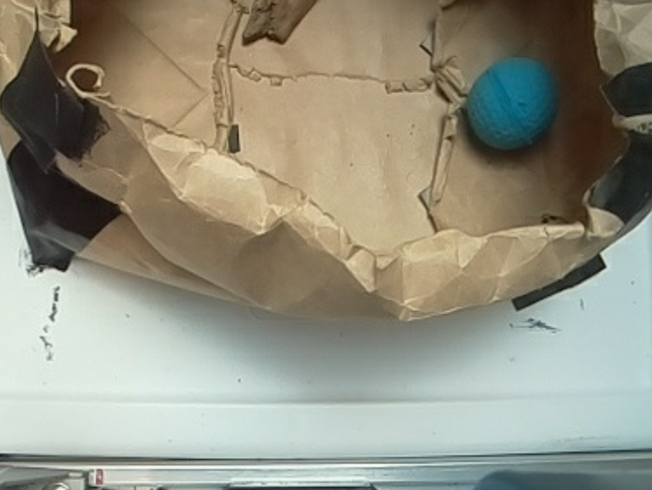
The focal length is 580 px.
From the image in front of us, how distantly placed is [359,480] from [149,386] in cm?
11.2

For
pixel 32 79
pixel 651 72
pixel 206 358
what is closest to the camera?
pixel 32 79

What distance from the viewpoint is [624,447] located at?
0.981ft

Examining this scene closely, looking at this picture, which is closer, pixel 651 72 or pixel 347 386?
pixel 651 72

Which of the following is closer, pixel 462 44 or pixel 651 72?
pixel 651 72

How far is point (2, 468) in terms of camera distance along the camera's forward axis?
24.7 centimetres

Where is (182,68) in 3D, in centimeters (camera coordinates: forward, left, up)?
(29.7, 7.2, 9.1)

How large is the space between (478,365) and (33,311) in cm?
22.1

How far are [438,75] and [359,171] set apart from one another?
6.4 cm

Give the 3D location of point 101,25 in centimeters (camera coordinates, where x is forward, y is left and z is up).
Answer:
(29.5, 11.4, 11.5)

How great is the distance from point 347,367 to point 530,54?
7.27 inches

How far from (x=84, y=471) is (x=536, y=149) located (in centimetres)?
27.5

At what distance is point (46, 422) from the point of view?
0.826ft

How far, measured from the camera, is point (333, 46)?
313 millimetres

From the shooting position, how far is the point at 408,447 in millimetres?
279

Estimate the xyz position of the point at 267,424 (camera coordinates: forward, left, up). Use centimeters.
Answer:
(27.0, 2.6, -8.6)

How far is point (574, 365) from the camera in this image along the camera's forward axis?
301 millimetres

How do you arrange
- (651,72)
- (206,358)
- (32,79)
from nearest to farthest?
(32,79), (651,72), (206,358)

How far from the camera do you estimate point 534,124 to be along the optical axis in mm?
285

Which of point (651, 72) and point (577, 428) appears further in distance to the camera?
point (577, 428)

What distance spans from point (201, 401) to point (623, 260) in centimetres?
22.6

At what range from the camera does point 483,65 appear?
319mm

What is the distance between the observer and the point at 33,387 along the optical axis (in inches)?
10.04
